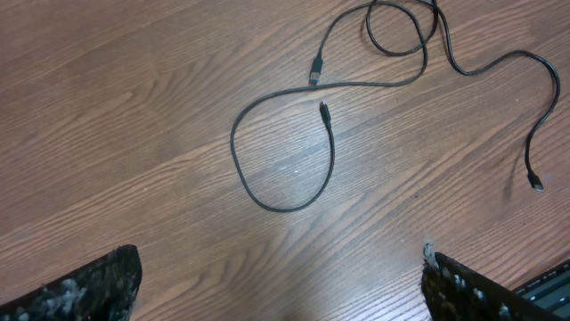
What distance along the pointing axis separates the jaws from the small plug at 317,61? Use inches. 15.1 inches
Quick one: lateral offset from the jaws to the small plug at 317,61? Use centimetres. right: 4.7 centimetres
